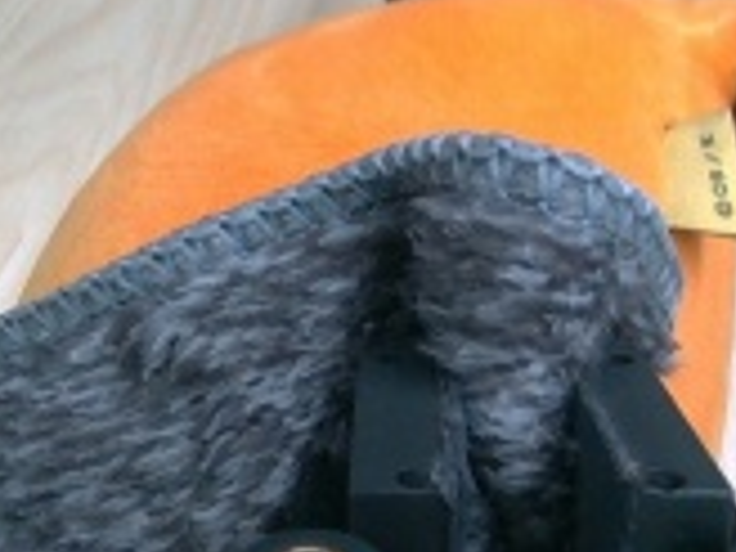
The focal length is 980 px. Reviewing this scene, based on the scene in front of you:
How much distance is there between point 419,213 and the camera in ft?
0.311

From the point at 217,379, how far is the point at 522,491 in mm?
33

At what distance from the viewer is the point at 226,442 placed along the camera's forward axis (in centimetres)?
10.3

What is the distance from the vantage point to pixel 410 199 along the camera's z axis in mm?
96

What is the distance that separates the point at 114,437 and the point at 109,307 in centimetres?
1.4

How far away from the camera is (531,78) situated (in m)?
0.138

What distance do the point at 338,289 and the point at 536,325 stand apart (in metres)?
0.020

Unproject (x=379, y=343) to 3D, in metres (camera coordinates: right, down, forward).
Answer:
(0.001, 0.007, 0.102)

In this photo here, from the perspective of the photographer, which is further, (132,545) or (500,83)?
(500,83)

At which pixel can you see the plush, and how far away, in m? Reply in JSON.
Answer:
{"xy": [401, 87], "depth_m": 0.135}

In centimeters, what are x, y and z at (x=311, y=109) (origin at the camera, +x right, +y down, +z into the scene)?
(-0.7, -2.2, 13.4)

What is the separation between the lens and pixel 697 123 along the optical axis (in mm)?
153

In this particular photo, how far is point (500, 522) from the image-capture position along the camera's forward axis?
94 millimetres

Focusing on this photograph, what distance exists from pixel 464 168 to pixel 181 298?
3.0 centimetres

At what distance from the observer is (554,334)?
0.093 meters

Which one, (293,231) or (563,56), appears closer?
(293,231)

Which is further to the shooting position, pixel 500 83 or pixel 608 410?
pixel 500 83

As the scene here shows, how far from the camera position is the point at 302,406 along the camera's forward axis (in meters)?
0.104
